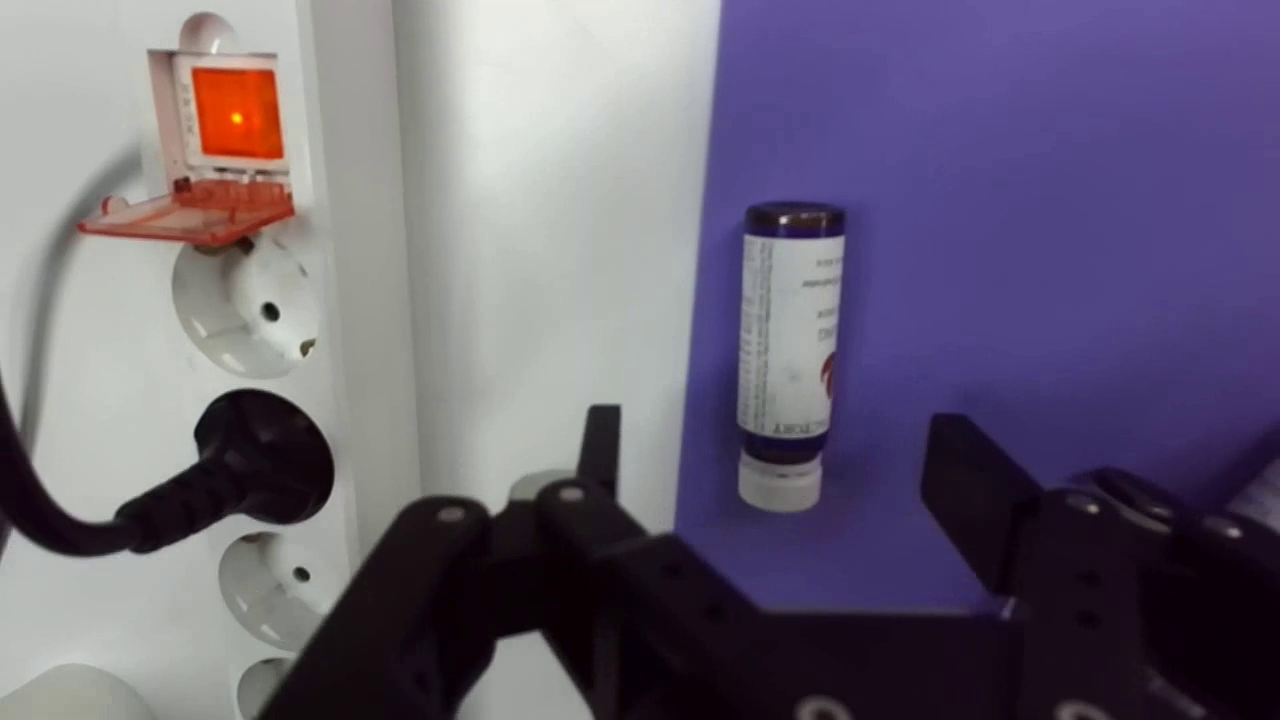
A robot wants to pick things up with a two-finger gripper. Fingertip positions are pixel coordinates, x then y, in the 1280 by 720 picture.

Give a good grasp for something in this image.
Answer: [[700, 356], [874, 364]]

